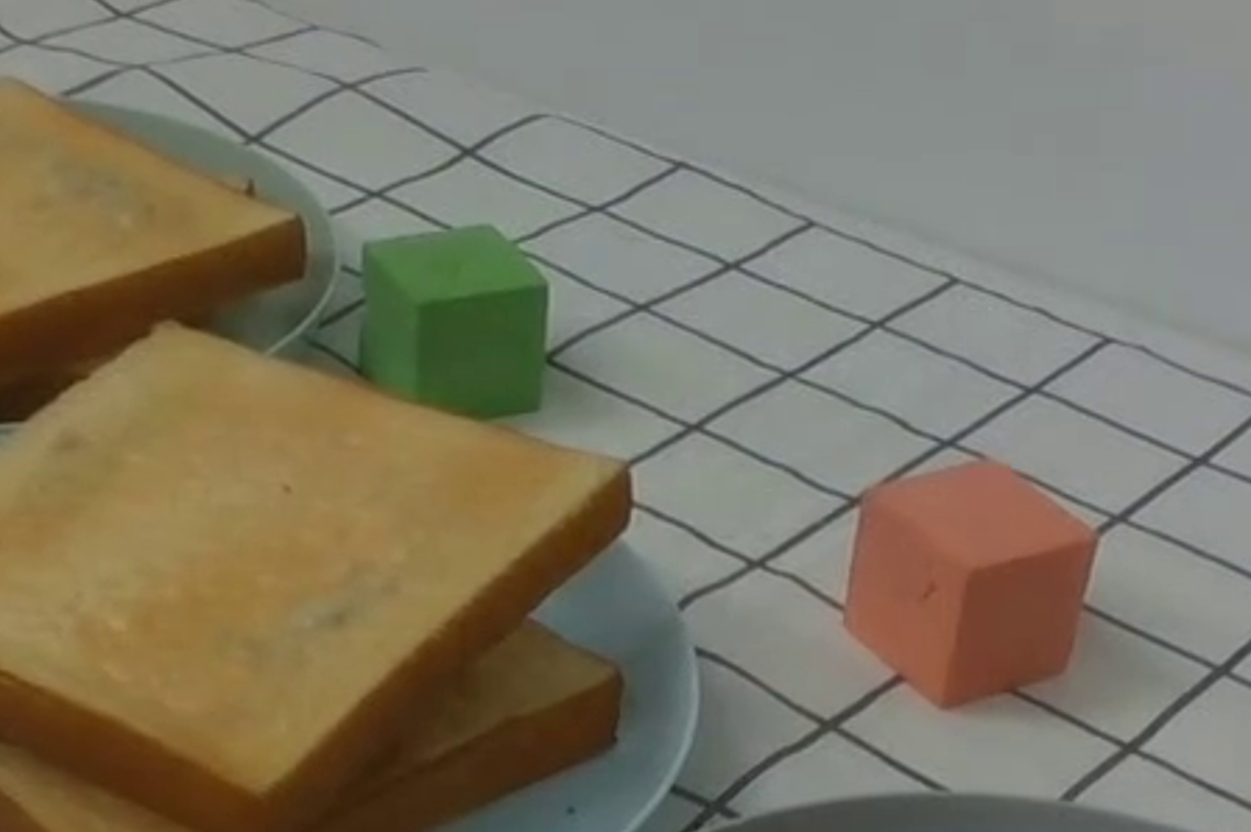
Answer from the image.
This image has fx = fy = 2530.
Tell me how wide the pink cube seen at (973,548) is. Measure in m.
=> 0.048 m
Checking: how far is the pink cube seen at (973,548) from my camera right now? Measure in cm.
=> 51.1 cm
